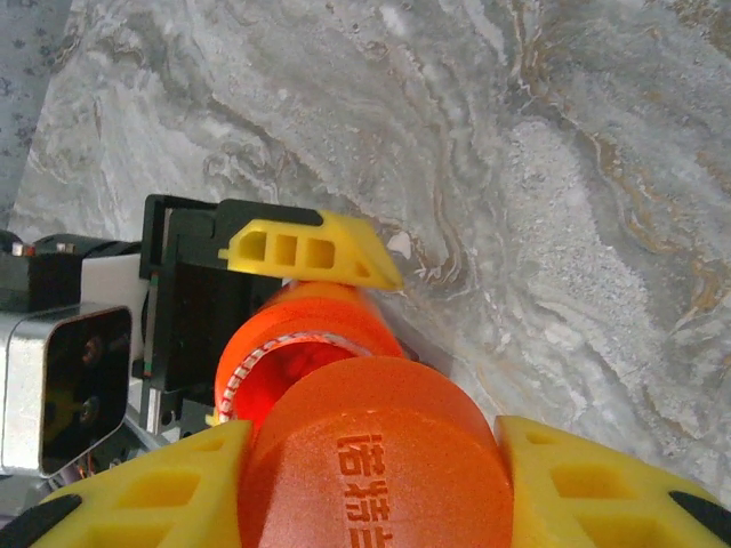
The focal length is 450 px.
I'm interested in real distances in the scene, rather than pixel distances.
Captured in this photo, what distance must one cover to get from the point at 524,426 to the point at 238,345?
0.224ft

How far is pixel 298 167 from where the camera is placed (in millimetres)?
392

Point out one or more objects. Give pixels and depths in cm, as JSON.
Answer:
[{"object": "orange cap", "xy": [377, 457], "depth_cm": 7.4}]

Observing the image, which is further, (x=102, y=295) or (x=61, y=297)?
(x=102, y=295)

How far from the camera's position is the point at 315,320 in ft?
0.36

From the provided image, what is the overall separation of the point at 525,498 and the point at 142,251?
0.16 metres

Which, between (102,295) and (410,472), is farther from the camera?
(102,295)

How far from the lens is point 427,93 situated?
1.118 feet

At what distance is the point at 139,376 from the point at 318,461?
0.426 feet

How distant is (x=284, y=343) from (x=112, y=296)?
0.303 feet

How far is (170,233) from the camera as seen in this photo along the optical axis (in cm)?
16.7

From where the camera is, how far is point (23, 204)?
581mm

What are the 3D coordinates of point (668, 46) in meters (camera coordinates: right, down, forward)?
(0.186, -0.141, 0.273)

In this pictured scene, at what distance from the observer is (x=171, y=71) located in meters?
0.46

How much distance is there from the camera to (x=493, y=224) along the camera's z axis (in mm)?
318

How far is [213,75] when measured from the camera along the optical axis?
437mm

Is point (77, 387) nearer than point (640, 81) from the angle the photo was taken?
Yes

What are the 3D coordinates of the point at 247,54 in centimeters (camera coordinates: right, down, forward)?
(-11.3, -20.9, 41.9)
